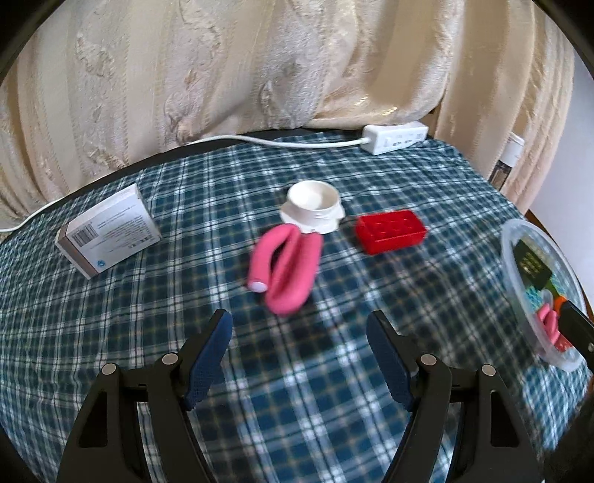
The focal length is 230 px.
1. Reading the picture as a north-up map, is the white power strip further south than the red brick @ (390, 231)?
no
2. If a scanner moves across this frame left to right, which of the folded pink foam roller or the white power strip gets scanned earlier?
the folded pink foam roller
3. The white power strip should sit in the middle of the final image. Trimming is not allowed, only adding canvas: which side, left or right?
right
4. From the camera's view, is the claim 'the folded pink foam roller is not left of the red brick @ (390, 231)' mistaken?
yes
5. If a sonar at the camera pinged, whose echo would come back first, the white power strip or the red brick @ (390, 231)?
the red brick
